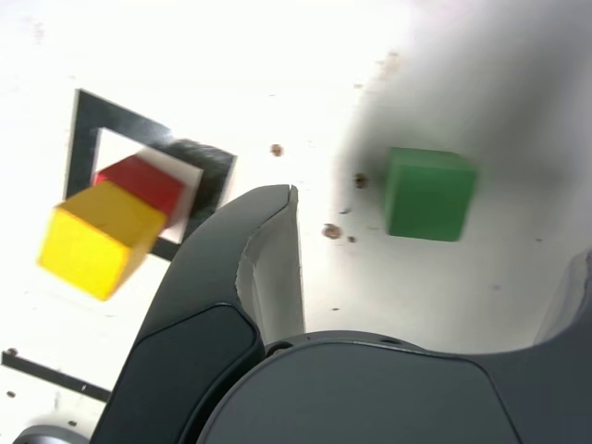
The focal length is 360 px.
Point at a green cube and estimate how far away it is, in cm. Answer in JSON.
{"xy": [427, 193], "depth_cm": 18.6}
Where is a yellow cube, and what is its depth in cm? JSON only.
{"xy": [97, 239], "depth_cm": 17.2}
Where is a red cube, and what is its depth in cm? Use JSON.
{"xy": [143, 180], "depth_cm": 21.9}
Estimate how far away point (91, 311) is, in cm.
30.2
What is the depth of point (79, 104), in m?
0.228
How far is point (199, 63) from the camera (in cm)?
20.9
